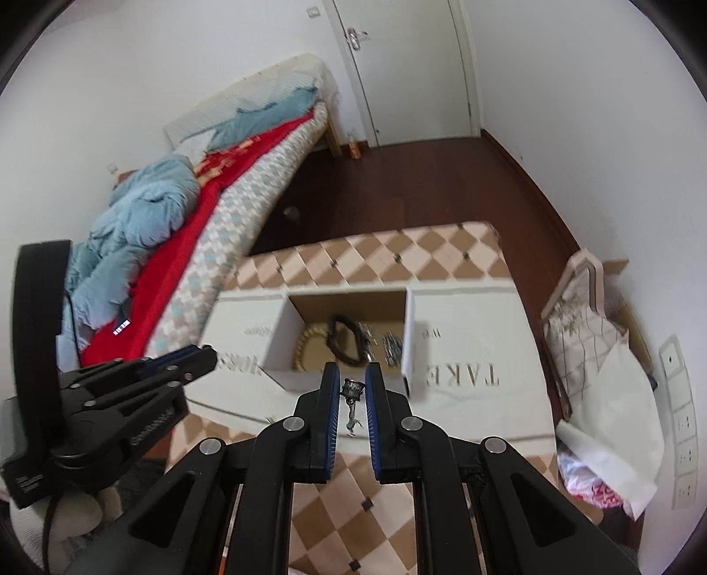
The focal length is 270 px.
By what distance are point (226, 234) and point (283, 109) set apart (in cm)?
130.7

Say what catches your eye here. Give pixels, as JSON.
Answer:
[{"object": "silver necklace", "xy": [352, 389]}]

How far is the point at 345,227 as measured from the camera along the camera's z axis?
1339mm

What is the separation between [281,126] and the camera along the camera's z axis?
136.7 cm

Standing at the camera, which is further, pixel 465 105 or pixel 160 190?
pixel 465 105

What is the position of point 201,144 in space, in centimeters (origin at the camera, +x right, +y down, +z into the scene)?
(-119.5, -124.3, 167.4)

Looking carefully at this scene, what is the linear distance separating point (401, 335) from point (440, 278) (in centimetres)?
11.9

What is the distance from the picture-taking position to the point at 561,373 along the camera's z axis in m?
0.507

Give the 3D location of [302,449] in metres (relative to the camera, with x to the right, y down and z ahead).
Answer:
(-0.014, 0.042, 0.068)

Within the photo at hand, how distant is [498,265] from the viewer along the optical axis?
404 mm

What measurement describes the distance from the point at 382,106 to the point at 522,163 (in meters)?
1.130

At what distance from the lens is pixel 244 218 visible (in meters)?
0.767

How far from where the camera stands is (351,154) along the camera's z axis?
1.971m

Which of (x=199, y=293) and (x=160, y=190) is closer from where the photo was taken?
(x=199, y=293)

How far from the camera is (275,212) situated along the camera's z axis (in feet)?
5.398

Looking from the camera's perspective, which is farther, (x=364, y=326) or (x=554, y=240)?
(x=554, y=240)

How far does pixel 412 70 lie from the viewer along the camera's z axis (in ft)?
4.614

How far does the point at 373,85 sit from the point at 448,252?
1855 millimetres
